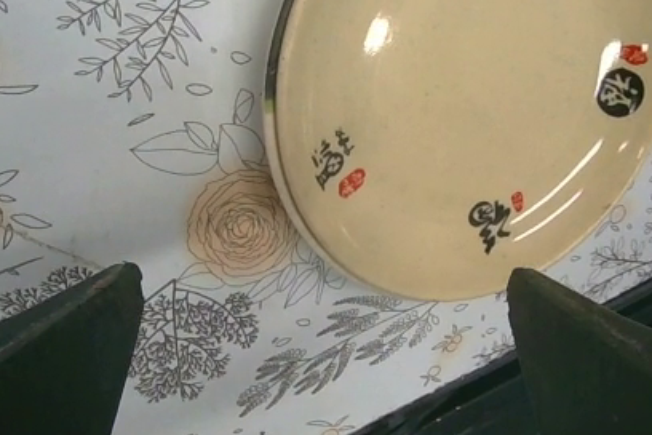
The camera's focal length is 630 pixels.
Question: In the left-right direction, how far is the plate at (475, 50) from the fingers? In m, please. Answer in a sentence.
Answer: The left/right displacement of the plate at (475, 50) relative to the tool tip is 0.049 m right.

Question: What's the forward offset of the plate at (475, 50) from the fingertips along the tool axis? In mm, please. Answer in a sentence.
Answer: Depth-wise, along the approach, the plate at (475, 50) lies in front of the fingers by 90 mm.

